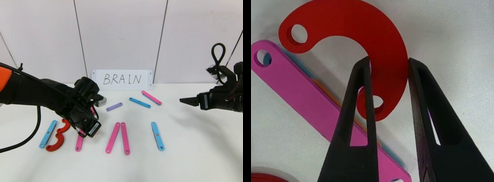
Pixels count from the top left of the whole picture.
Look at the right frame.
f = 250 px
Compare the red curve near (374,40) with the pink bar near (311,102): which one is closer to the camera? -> The red curve.
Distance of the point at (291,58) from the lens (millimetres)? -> 142 millimetres.
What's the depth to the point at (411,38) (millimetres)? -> 138 millimetres.
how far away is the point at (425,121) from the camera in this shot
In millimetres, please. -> 88 millimetres.
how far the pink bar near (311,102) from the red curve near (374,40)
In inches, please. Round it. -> 2 inches.
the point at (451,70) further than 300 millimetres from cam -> No.
